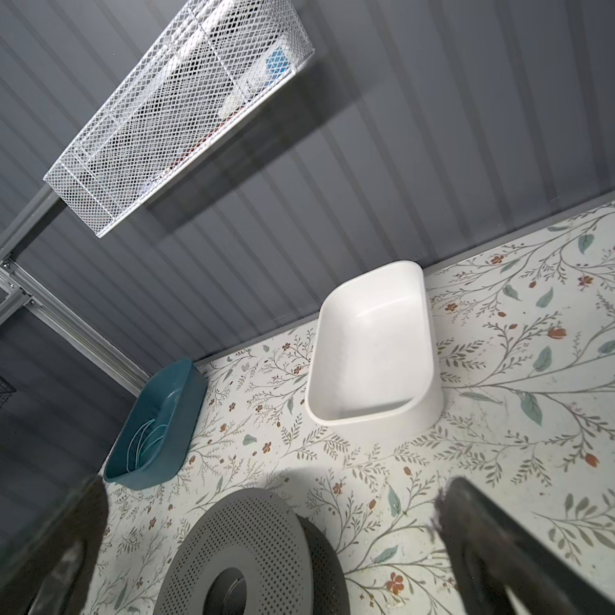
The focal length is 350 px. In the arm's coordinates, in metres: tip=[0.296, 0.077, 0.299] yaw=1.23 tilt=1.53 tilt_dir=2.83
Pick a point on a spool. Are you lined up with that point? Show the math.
Spool: pixel (241, 537)
Going straight down, the gripper lands: below the picture
Gap right in the picture ≈ -0.193 m
Gap up in the picture ≈ 0.143 m
Picture right, in the arm's axes = (cos(yaw), sin(yaw)) = (cos(1.23), sin(1.23)) = (0.334, 0.942)
Picture up, in the arm's axes = (-sin(yaw), cos(yaw)) = (-0.942, 0.334)
Move = gap right × picture right + gap up × picture up = -0.193 × (0.334, 0.942) + 0.143 × (-0.942, 0.334) = (-0.199, -0.134) m
Goal = tip + move = (0.296, 0.077) + (-0.199, -0.134) = (0.097, -0.057) m
Distance to move = √((-0.199)² + (-0.134)²) = 0.240 m
Lined up (within 0.02 m)? 0.240 ≥ 0.02, so no
